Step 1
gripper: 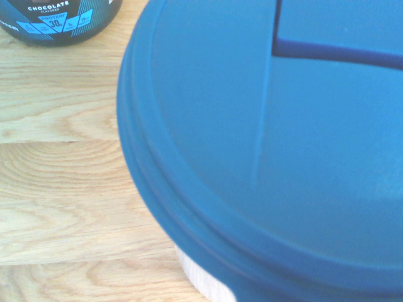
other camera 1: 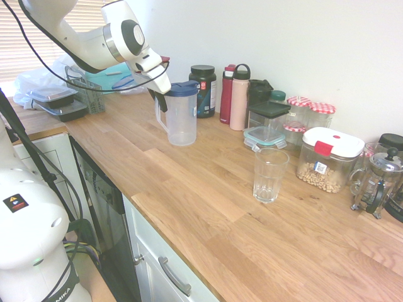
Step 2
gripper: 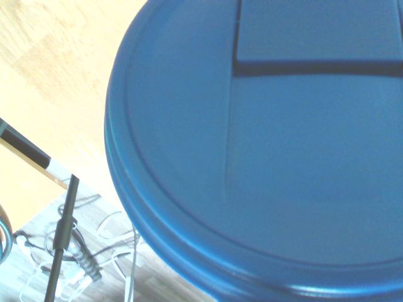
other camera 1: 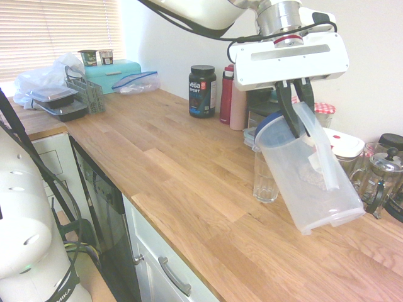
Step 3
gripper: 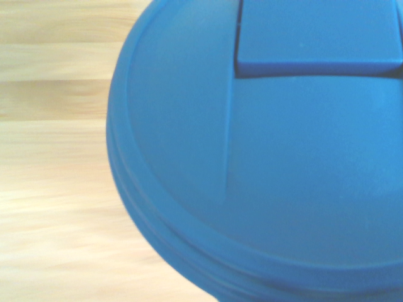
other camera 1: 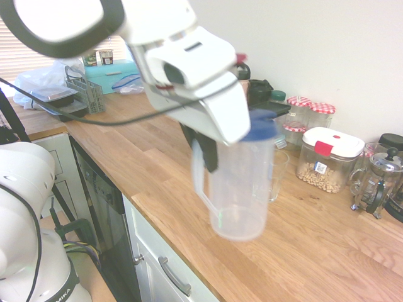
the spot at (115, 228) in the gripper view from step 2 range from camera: 1.473 m
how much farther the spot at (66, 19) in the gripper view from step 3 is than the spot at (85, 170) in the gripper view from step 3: 0.073 m
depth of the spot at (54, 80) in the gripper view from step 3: 0.430 m
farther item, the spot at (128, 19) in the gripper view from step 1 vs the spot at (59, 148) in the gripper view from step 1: the spot at (128, 19) in the gripper view from step 1
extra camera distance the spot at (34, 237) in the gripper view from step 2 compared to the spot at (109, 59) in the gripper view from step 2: 1.132 m
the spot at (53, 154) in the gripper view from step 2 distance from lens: 0.420 m
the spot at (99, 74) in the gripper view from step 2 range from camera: 0.375 m
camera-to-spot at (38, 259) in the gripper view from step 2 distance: 1.579 m
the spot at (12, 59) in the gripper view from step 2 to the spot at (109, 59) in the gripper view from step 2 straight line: 0.087 m
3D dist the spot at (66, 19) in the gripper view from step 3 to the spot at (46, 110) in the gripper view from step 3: 0.124 m
